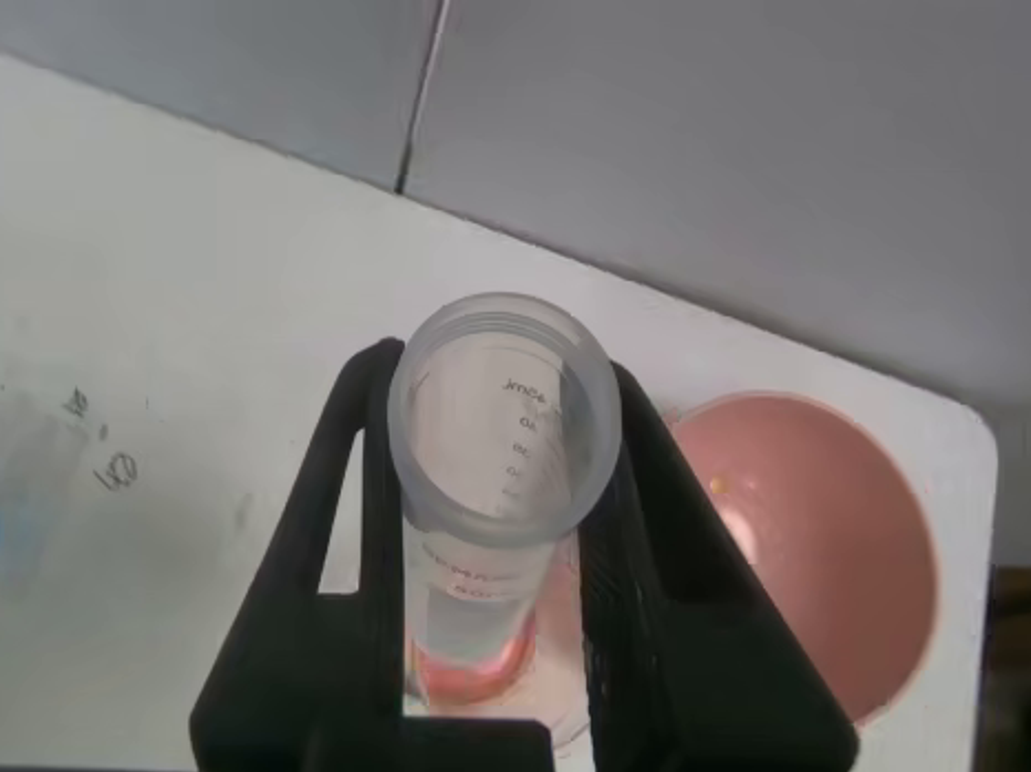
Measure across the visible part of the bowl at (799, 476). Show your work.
Actual span ≈ 13.8 cm
Opposite edges: (748, 395), (917, 665)
Span in the image = sqrt((917 - 748)^2 + (665 - 395)^2) = 319 px
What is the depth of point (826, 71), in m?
0.245
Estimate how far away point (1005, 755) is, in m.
1.102
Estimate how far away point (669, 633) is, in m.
0.073
